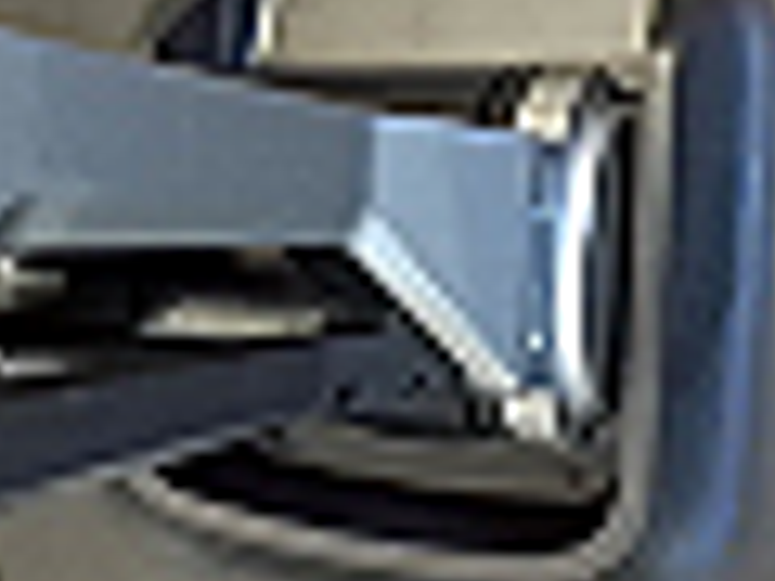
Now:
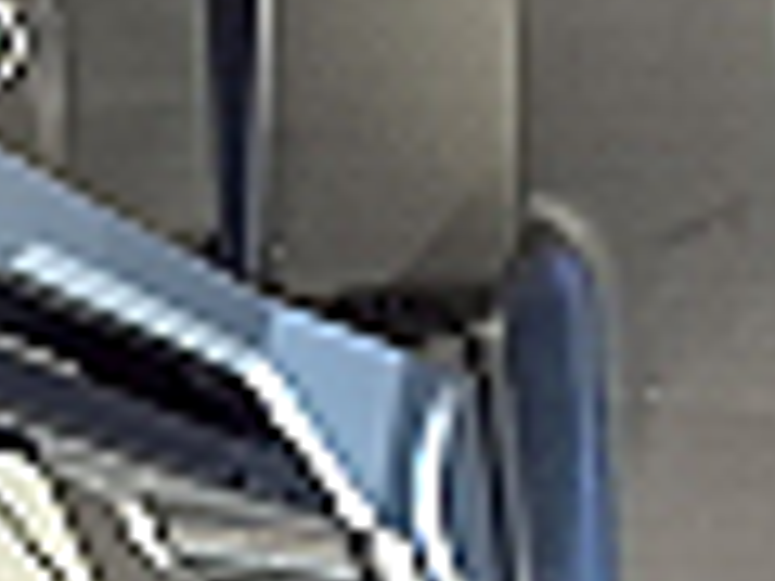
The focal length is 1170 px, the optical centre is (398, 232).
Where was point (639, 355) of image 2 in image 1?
out of view
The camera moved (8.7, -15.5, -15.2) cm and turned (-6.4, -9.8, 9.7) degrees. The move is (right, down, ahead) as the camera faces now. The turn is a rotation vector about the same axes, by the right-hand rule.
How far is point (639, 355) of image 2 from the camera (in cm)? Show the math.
In image 1: out of view, so can't triangulate
Depth by eye ≈ 49.2 cm
